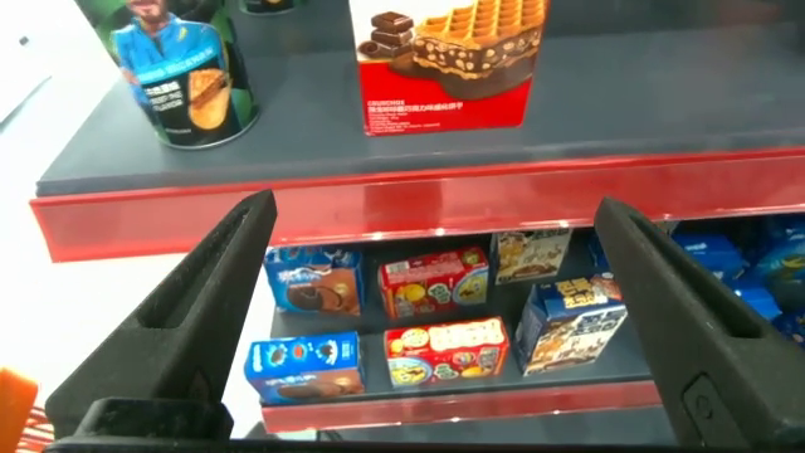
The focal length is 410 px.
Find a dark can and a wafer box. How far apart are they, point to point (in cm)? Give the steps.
Dark can: at (183, 76), depth ≈ 21.5 cm
Wafer box: at (448, 63), depth ≈ 21.1 cm
Difference across the image ≈ 13.9 cm
Depth difference = 21.5 − 21.1 = 0.4 cm
Distance = √(difference across the image² + depth difference²) = √(13.9² + 0.4²) = 13.9 cm
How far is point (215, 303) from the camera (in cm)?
8.8
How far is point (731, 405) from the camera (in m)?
0.072
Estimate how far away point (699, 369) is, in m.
0.080
